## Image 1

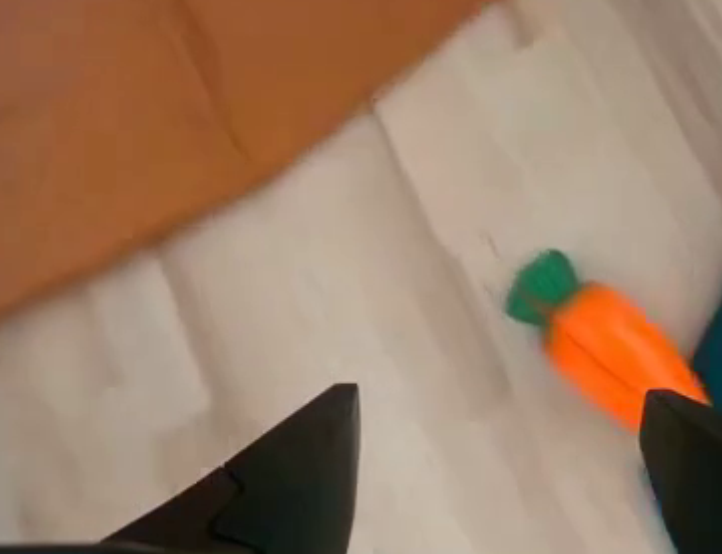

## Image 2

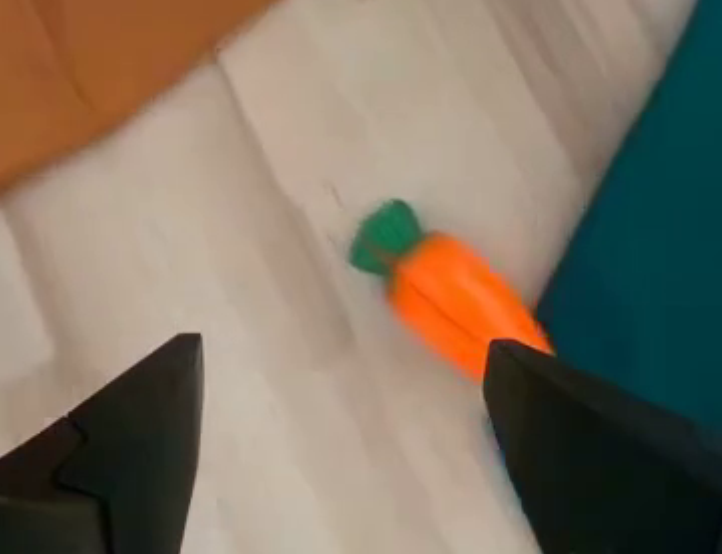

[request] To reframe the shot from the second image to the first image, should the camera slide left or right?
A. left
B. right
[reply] A.
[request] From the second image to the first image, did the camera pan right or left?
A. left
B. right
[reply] A.
